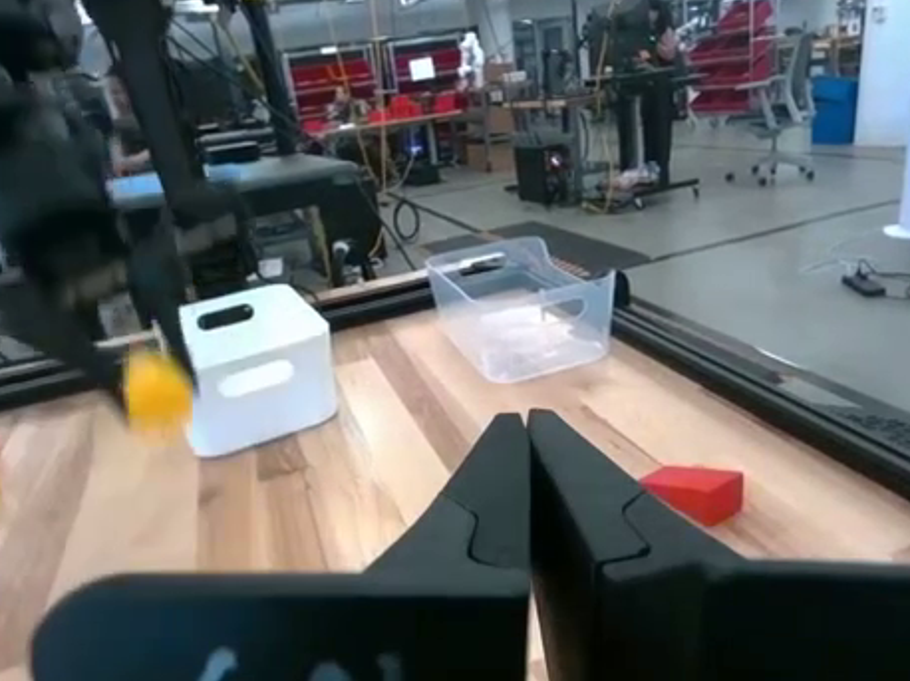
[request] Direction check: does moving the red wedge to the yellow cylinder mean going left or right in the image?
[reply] Left
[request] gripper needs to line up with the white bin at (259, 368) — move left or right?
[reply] Left
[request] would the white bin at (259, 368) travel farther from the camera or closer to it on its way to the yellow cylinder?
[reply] Closer
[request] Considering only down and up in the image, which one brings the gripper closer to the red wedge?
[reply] Down
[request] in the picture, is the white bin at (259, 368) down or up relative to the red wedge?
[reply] Up
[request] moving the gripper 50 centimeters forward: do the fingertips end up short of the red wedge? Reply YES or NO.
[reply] NO
